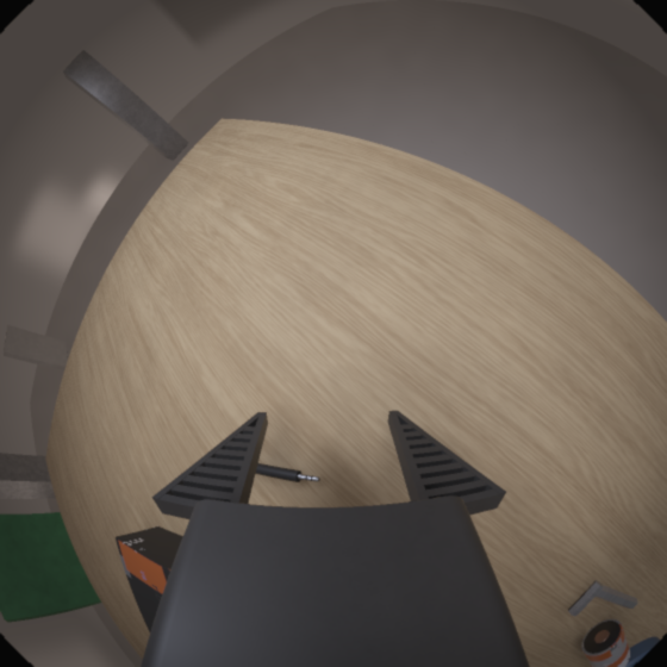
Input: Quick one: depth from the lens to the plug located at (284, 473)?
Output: 16 cm
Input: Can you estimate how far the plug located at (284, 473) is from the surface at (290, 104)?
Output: 218 cm
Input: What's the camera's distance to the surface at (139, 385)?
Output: 24 cm
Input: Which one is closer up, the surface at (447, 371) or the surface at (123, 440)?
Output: the surface at (447, 371)
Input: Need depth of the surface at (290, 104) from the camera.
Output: 149 cm
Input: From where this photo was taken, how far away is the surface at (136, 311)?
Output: 28 cm
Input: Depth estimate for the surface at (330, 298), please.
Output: 18 cm
